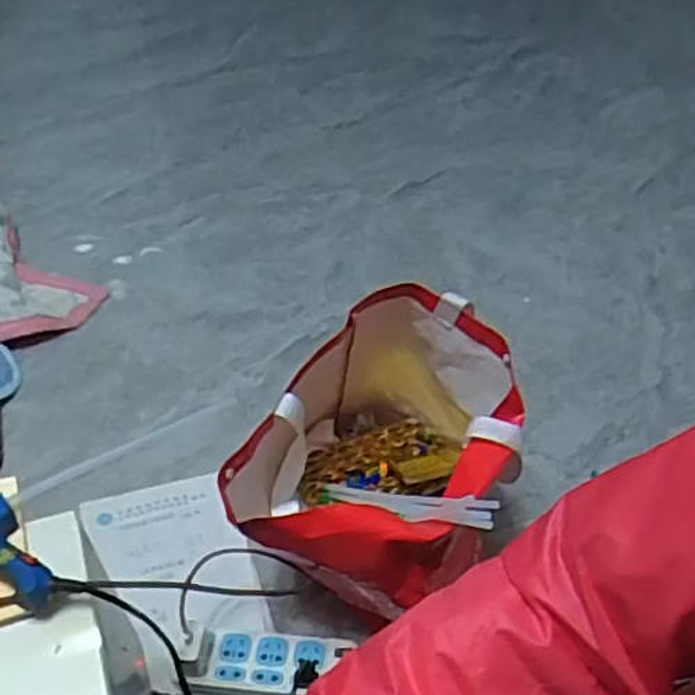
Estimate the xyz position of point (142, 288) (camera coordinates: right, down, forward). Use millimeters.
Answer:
(-313, -86, 1250)

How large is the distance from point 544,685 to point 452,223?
1.085m

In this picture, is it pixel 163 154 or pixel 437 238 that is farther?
pixel 163 154

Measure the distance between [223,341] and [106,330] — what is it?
0.171 m

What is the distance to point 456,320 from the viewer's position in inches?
32.20

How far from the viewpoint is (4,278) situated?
119.9 cm

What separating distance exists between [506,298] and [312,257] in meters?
0.318

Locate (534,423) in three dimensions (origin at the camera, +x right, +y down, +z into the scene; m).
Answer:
(0.261, 0.106, 1.084)

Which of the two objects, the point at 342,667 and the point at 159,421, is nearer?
the point at 342,667

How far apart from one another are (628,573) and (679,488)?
0.135 ft

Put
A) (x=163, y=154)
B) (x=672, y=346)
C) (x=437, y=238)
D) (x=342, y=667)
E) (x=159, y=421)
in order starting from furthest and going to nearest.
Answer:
(x=163, y=154) → (x=437, y=238) → (x=672, y=346) → (x=159, y=421) → (x=342, y=667)

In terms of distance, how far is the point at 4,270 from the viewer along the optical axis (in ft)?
3.953

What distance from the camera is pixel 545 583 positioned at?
13.96 inches

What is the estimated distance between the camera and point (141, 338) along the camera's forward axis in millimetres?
1176

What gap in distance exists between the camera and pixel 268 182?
1430mm

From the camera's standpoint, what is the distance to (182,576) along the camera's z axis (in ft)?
3.064

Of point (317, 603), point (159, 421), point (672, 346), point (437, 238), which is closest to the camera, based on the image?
point (317, 603)

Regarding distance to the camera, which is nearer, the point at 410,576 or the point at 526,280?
the point at 410,576

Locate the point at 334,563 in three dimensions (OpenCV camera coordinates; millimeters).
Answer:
(-12, 201, 715)

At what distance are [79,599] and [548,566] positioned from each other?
1.082 feet

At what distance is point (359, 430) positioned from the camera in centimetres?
100.9

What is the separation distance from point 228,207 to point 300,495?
0.638m

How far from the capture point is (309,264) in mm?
1294
